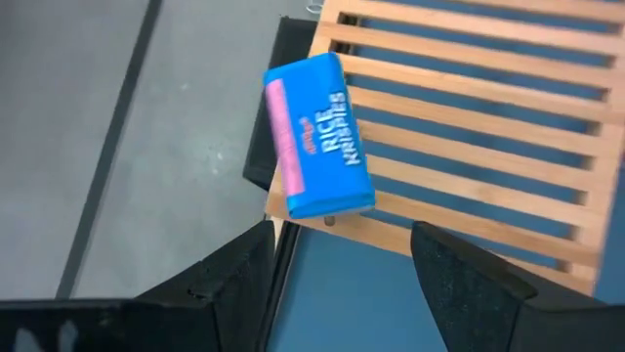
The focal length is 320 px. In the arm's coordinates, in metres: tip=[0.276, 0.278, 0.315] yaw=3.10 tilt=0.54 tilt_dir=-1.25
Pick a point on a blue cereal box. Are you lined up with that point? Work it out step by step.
Blue cereal box: at (326, 180)
Spot straight below the gripper: (367, 231)
Error right in the image ≈ -0.014 m
Error up in the image ≈ 0.025 m
Image right, in the arm's axes = (cos(yaw), sin(yaw)) = (cos(3.10), sin(3.10)) = (-0.999, 0.042)
Image up, in the arm's axes = (-sin(yaw), cos(yaw)) = (-0.042, -0.999)
Move = error right · image right + error up · image up = -0.014 · (-0.999, 0.042) + 0.025 · (-0.042, -0.999) = (0.013, -0.026) m
Goal = tip + move = (0.276, 0.278) + (0.013, -0.026) = (0.289, 0.252) m
Distance to move = √(0.013² + (-0.026)²) = 0.029 m
Lined up (within 0.02 m)? 0.029 ≥ 0.02, so no
